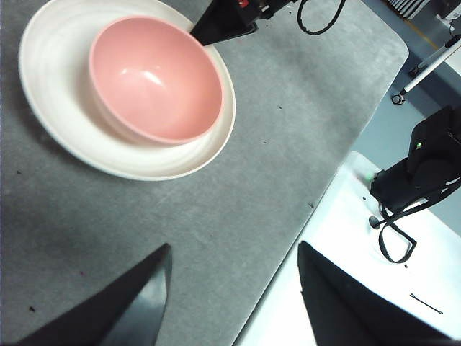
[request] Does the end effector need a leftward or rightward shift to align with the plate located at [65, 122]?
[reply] left
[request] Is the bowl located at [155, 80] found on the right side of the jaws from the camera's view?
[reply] no
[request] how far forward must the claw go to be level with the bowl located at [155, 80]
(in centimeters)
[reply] ~30.1 centimeters
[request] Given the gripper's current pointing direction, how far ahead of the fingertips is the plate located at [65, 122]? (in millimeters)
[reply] ~207 millimeters
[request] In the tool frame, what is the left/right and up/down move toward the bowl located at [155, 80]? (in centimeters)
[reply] 9.8 centimeters left and 3.8 centimeters up
